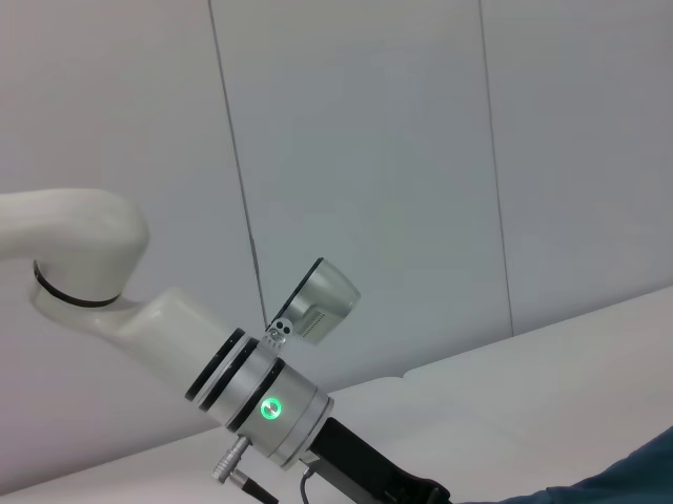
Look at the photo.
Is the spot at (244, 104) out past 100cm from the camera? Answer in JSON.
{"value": false}
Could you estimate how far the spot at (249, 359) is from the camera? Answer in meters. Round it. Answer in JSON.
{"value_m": 0.44}
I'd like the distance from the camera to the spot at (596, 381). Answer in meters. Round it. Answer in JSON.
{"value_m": 0.76}
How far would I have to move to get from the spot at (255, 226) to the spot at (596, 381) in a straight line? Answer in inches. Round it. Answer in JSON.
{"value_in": 18}
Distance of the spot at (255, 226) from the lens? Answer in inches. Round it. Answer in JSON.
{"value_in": 31}
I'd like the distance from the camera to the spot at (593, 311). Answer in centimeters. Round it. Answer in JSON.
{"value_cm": 101}
